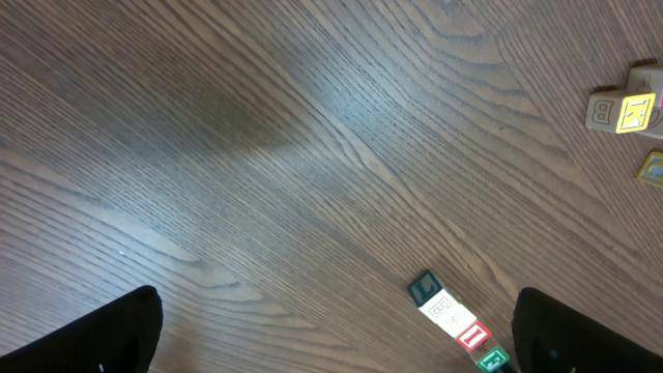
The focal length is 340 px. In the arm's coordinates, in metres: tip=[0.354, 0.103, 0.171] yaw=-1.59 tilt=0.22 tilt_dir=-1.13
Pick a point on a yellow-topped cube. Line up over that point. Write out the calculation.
Yellow-topped cube: pixel (620, 108)
Going straight down, the gripper lands at: (286, 150)
Gap right in the picture ≈ 0.264 m
Gap up in the picture ≈ 0.032 m
Picture right, in the arm's axes = (cos(yaw), sin(yaw)) = (cos(-1.59), sin(-1.59)) = (-0.019, -1.000)
Picture up, in the arm's axes = (-sin(yaw), cos(yaw)) = (1.000, -0.019)
Move = gap right * picture right + gap up * picture up = 0.264 * (-0.019, -1.000) + 0.032 * (1.000, -0.019) = (0.027, -0.265) m
Target = tip + move = (0.354, 0.103) + (0.027, -0.265) = (0.381, -0.162) m
Length of the move = sqrt(0.027^2 + (-0.265)^2) = 0.266 m
Already lined up (within 0.02 m)? 0.266 >= 0.02, so no
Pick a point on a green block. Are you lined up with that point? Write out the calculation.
Green block: pixel (495, 353)
Going straight down, the gripper lands at: (286, 150)
Gap right in the picture ≈ 0.220 m
Gap up in the picture ≈ -0.237 m
Picture right, in the arm's axes = (cos(yaw), sin(yaw)) = (cos(-1.59), sin(-1.59)) = (-0.019, -1.000)
Picture up, in the arm's axes = (-sin(yaw), cos(yaw)) = (1.000, -0.019)
Move = gap right * picture right + gap up * picture up = 0.220 * (-0.019, -1.000) + (-0.237) * (1.000, -0.019) = (-0.241, -0.215) m
Target = tip + move = (0.354, 0.103) + (-0.241, -0.215) = (0.113, -0.112) m
Length of the move = sqrt((-0.241)^2 + (-0.215)^2) = 0.323 m
Lined up (within 0.02 m)? 0.323 >= 0.02, so no
